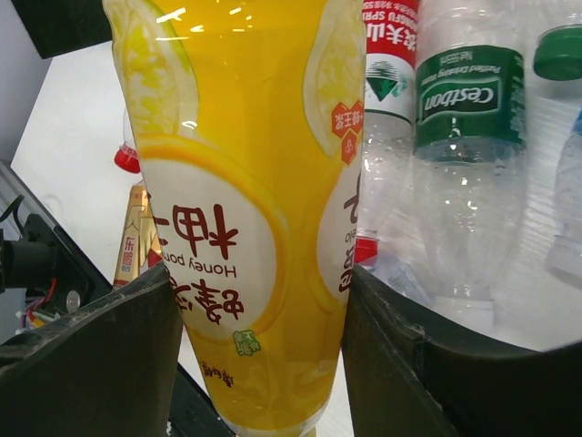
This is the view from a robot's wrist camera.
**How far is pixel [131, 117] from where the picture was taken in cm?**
roughly 9.0 centimetres

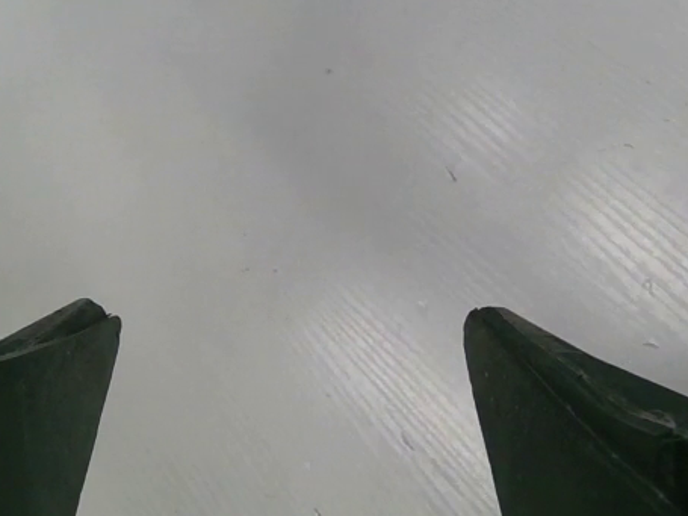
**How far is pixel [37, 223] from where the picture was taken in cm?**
roughly 42.8 centimetres

